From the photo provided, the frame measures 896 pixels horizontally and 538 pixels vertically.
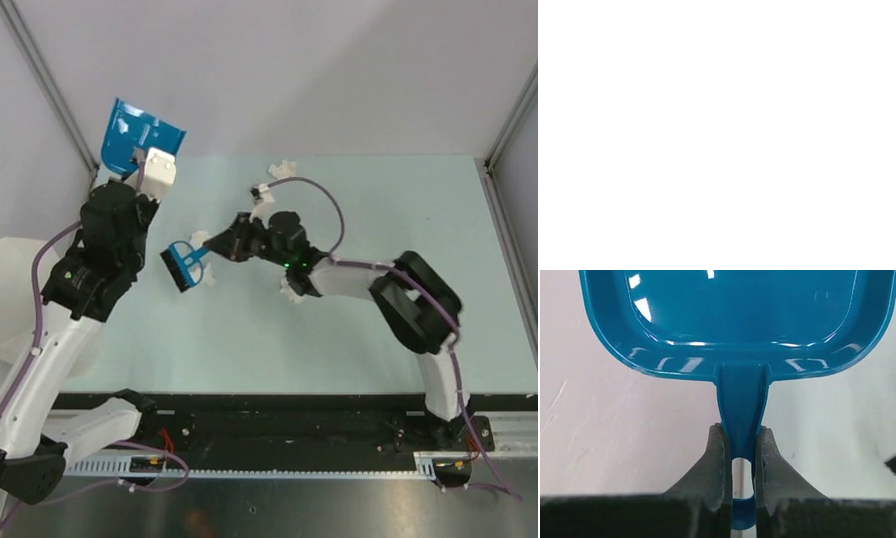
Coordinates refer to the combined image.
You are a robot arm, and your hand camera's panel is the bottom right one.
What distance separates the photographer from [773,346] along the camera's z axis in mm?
127

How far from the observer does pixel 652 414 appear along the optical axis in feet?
1.79

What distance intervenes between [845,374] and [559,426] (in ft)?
1.43

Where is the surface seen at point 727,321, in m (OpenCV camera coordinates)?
(0.004, -0.034, 0.129)

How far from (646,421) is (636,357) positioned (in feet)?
1.38

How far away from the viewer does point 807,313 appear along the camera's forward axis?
12.0 cm

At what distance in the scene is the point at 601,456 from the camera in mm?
464

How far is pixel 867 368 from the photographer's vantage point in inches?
19.67

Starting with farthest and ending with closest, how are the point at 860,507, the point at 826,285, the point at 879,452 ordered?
1. the point at 879,452
2. the point at 826,285
3. the point at 860,507

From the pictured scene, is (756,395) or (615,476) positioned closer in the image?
(756,395)

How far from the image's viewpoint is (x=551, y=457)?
1.360ft

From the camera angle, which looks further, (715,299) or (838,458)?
(838,458)

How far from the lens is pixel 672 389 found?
588 millimetres

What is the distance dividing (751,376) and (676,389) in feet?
1.59

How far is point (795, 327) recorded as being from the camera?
0.401 ft

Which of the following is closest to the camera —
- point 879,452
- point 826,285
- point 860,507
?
point 860,507

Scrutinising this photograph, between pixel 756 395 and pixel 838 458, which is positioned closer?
pixel 756 395

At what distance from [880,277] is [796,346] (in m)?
0.04

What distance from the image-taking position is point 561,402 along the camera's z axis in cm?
43.6

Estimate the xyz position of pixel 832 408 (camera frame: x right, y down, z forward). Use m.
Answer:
(0.193, 0.007, 0.520)

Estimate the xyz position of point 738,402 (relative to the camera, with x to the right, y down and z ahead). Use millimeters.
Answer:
(8, -1, 124)

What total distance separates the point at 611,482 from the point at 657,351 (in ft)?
1.26

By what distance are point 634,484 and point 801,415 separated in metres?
0.29
